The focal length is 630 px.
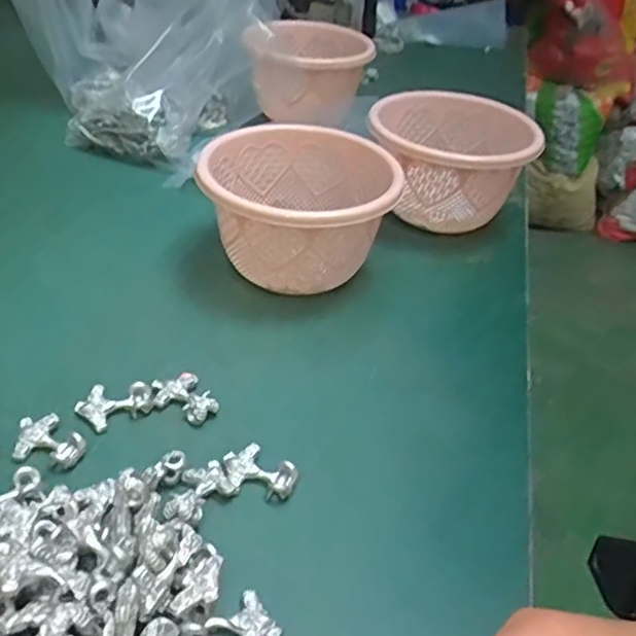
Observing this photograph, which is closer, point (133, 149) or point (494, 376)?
point (494, 376)

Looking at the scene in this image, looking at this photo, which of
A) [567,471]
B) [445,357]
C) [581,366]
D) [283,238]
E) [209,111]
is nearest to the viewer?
[283,238]

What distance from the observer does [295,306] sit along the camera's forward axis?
46.6 centimetres

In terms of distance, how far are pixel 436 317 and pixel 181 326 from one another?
20.3 cm

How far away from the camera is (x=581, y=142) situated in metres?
2.338

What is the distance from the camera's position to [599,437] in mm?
1456

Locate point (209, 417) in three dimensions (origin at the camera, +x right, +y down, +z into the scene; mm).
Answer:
(-65, 59, 377)

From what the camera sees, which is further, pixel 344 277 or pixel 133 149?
pixel 133 149

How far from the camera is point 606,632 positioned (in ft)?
0.719

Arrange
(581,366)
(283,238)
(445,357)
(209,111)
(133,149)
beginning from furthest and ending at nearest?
(581,366) > (209,111) > (133,149) > (445,357) > (283,238)

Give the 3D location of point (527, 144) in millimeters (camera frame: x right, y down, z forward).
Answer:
(182, -151, 551)

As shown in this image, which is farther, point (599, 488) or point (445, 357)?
point (599, 488)

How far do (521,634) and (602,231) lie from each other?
2430 millimetres

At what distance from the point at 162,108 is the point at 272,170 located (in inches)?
6.32

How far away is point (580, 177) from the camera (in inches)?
95.54

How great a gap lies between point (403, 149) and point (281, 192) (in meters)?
0.109

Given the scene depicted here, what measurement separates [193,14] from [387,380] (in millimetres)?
562

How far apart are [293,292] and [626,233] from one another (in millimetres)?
2378

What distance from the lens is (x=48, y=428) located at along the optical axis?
354mm

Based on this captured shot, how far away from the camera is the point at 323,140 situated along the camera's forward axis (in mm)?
502

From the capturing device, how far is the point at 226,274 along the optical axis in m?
0.478

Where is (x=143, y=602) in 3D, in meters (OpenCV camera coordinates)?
(-0.075, 0.123, 0.273)

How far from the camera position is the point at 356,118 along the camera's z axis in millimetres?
629
